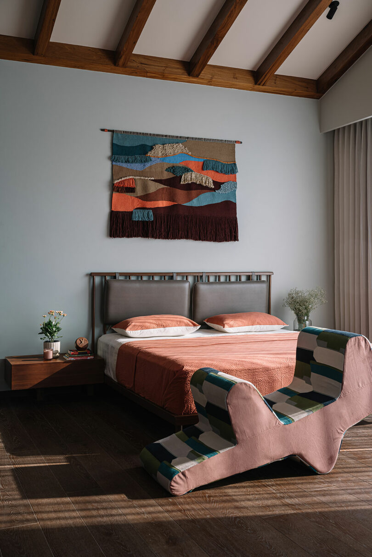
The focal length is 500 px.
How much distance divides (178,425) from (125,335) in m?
1.54

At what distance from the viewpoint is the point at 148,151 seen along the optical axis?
16.3 ft

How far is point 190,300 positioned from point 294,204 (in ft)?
5.60

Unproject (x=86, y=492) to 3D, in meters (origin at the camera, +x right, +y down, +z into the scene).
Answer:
(-0.50, 1.06, 2.49)

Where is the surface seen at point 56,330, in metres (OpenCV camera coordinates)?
(-1.12, 0.45, 4.35)

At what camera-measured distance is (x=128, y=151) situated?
489 cm

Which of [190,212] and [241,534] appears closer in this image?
[241,534]

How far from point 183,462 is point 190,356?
1.00 metres

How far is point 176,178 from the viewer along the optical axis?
509cm

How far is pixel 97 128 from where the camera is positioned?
4789mm

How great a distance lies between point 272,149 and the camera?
5.60 m

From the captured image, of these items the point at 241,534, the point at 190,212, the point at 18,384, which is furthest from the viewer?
the point at 190,212

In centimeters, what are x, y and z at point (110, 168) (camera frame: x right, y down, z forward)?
(-72, -106, 485)

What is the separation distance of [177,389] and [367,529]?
1.29 meters

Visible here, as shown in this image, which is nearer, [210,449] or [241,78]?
[210,449]

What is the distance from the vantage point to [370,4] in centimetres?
473

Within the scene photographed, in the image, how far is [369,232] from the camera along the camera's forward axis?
5.30 meters

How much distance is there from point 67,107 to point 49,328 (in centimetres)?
206

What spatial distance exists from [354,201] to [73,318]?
327 cm

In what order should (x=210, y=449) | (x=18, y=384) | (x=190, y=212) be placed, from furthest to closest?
(x=190, y=212) → (x=18, y=384) → (x=210, y=449)

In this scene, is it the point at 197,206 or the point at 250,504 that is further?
the point at 197,206

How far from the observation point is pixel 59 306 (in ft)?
15.2

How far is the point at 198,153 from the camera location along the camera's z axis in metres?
5.20
